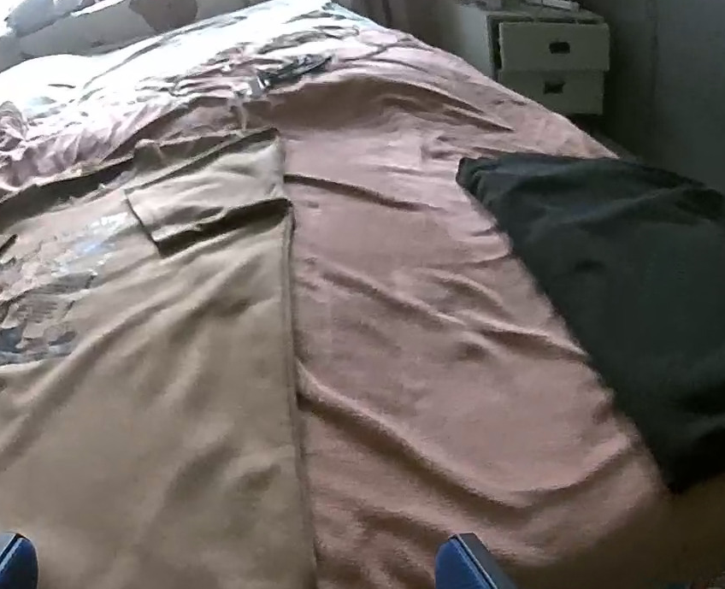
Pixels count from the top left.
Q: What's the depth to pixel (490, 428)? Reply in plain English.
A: The estimated depth of pixel (490, 428) from the camera is 11.9 in.
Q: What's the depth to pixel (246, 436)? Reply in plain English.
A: The estimated depth of pixel (246, 436) from the camera is 11.6 in.
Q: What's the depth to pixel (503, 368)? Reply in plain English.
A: The estimated depth of pixel (503, 368) from the camera is 13.1 in.
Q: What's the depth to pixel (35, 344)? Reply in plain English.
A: The estimated depth of pixel (35, 344) from the camera is 14.5 in.
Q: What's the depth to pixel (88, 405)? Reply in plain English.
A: The estimated depth of pixel (88, 405) from the camera is 12.3 in.
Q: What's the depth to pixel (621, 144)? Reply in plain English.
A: The estimated depth of pixel (621, 144) from the camera is 63.8 in.
